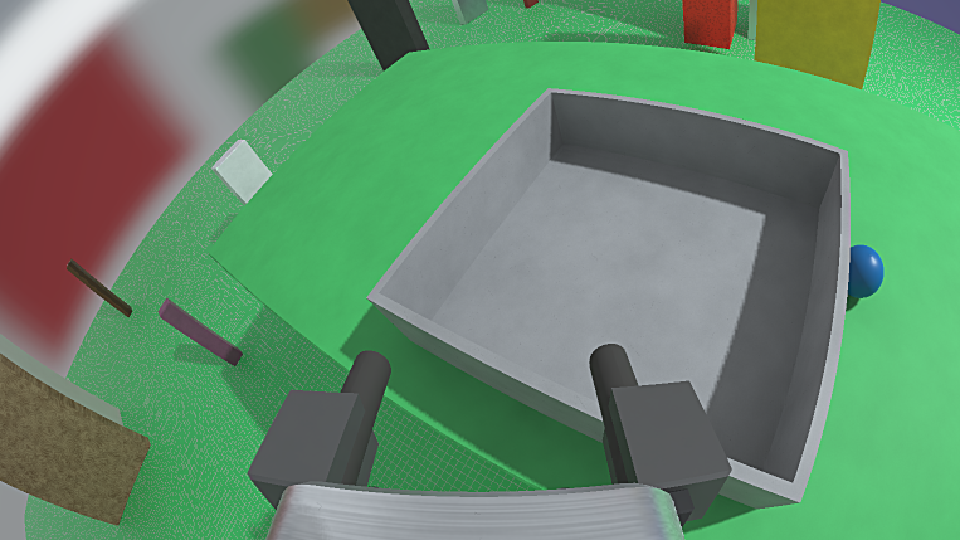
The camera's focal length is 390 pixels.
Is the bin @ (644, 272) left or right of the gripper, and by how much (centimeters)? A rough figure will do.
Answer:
Roughly 12 centimeters right.
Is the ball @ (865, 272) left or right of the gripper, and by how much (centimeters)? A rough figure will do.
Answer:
Roughly 27 centimeters right.
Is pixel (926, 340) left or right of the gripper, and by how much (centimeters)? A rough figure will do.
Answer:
Roughly 35 centimeters right.
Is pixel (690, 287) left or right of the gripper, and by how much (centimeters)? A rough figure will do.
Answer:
Roughly 15 centimeters right.
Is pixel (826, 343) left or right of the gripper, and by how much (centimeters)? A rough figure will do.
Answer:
Roughly 19 centimeters right.
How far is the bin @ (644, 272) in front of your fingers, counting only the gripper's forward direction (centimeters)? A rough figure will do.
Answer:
Approximately 17 centimeters.
